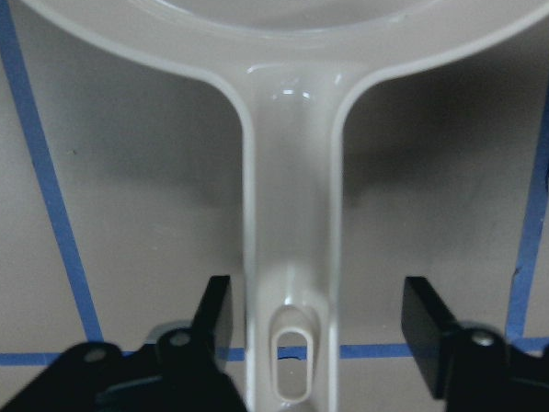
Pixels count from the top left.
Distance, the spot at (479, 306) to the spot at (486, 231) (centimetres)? 4
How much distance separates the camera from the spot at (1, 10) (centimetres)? 19
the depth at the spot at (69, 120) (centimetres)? 20
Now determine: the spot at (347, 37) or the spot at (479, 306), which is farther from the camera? spot at (479, 306)
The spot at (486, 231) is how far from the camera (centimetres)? 21
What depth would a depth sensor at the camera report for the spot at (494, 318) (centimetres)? 23
